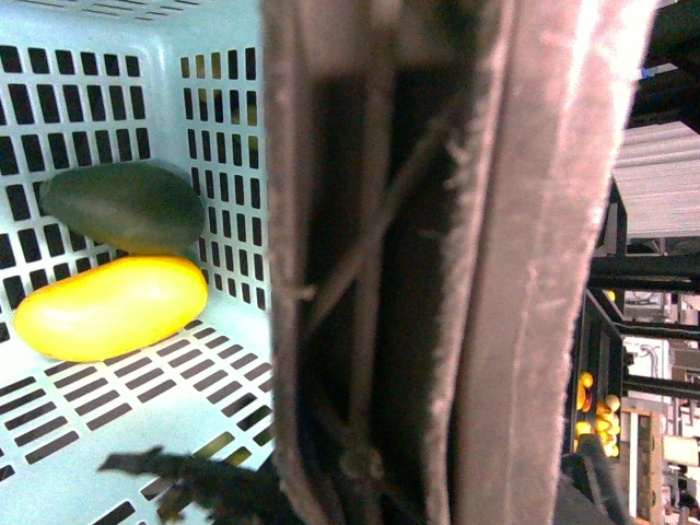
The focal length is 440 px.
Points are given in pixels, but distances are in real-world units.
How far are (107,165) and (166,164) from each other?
4.3 centimetres

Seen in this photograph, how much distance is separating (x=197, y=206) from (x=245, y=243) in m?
0.04

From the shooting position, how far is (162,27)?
266 mm

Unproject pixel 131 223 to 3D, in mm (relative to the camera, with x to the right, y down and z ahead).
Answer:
(-134, -28, 268)

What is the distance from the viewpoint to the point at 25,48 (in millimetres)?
237

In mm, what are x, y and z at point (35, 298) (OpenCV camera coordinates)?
(-189, 18, 260)

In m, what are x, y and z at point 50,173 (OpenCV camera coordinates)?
(-0.182, -0.058, 0.263)

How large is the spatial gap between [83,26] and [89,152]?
0.235ft

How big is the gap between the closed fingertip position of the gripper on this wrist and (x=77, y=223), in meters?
0.24

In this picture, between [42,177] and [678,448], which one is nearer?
[678,448]

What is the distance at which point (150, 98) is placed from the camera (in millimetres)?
288

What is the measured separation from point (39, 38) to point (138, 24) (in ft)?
0.17

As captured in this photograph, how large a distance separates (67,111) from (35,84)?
1.9 cm

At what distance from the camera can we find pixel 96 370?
27.6cm

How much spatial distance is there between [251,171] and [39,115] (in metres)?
0.12

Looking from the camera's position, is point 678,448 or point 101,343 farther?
point 101,343

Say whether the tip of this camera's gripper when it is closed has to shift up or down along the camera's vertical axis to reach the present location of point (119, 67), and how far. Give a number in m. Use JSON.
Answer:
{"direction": "up", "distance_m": 0.147}

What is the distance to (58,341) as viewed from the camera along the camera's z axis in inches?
10.07

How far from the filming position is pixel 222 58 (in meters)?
0.27

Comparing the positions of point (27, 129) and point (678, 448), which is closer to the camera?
point (678, 448)

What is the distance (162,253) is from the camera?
0.30 metres

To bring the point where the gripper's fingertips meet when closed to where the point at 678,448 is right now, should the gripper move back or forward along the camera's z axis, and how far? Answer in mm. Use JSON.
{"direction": "back", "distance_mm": 29}

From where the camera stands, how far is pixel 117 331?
0.27m

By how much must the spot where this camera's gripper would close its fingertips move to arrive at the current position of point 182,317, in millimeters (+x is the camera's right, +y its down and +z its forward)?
(-122, 12, 194)

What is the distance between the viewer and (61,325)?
0.25 meters
